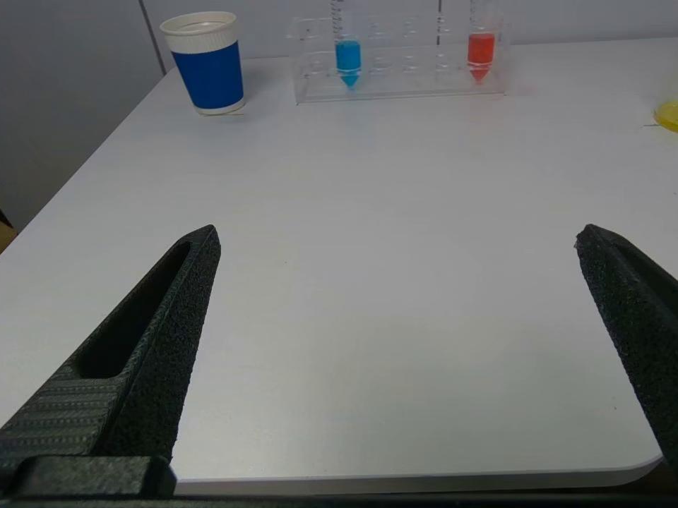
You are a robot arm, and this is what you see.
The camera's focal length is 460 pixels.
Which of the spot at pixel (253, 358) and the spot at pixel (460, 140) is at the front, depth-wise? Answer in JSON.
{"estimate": "spot at pixel (253, 358)"}
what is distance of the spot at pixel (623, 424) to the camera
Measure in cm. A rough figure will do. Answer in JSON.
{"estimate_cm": 21}
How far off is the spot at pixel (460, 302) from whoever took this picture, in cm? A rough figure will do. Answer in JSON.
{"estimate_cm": 28}
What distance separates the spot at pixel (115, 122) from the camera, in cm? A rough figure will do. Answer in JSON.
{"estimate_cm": 78}
